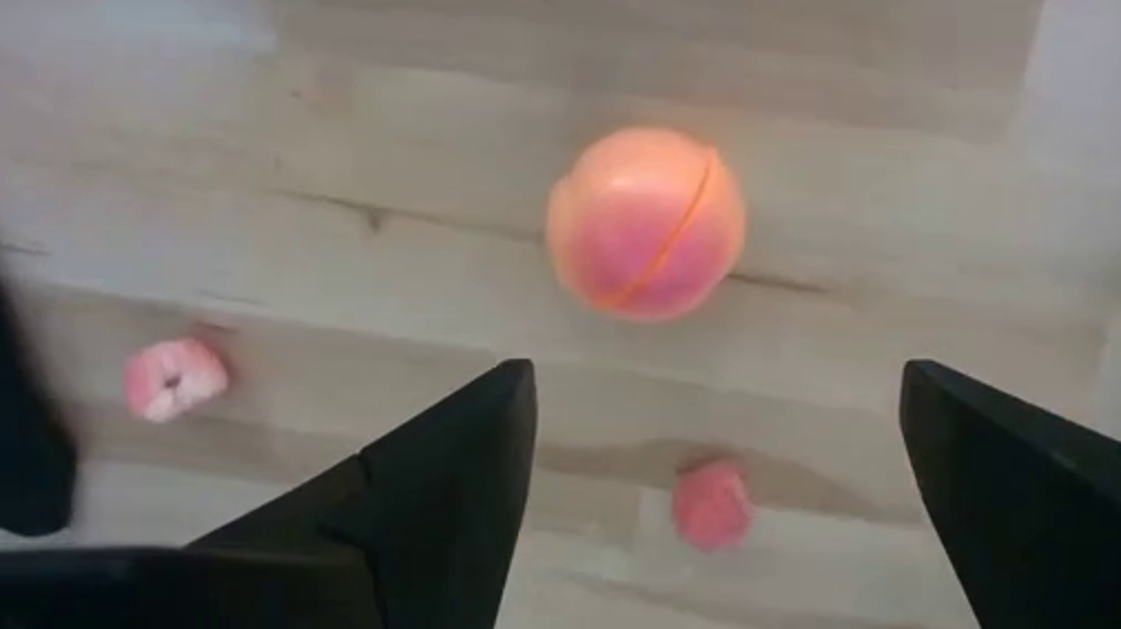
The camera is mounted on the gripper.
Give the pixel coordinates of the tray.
not in this picture
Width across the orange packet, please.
no orange packet visible
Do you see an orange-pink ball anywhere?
yes
